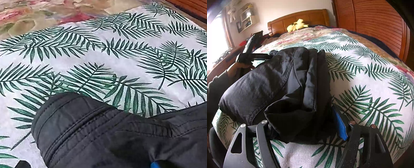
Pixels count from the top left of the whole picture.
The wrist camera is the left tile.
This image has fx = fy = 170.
Does pixel (10, 113) lie farther from the camera than pixel (83, 20)?
Answer:
no
is the floral quilt at pixel (14, 10) nearer to camera compared to the black garment at pixel (161, 154)
Answer:
no
Could you estimate how far pixel (150, 99) is from the camera in inches? Leave out the unit.
Answer:
8.7
